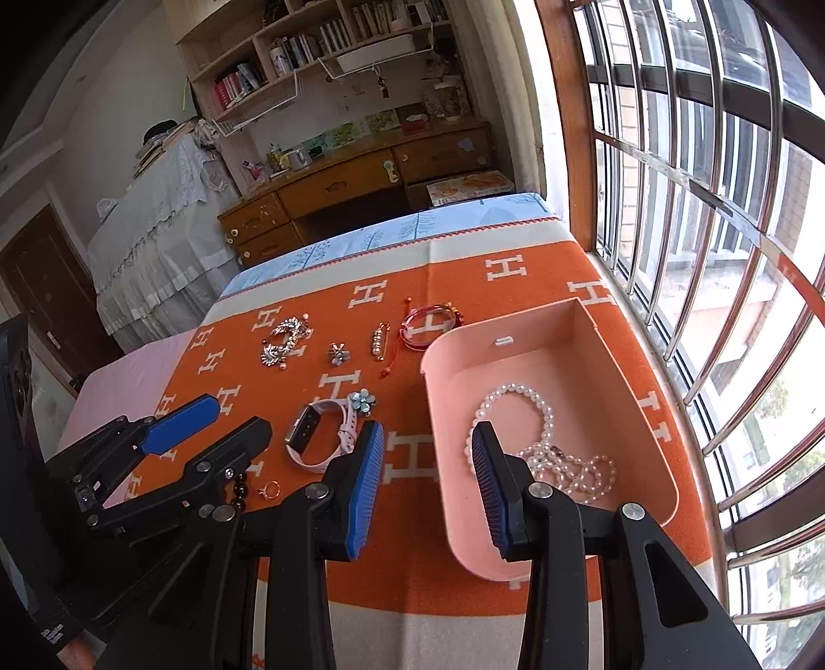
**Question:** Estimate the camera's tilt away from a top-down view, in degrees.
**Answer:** about 48°

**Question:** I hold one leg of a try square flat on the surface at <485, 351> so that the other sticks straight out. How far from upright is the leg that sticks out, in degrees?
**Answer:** about 89°

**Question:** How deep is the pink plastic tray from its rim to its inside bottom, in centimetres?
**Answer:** about 4.3 centimetres

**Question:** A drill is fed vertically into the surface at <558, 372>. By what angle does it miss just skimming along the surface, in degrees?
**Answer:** about 88°

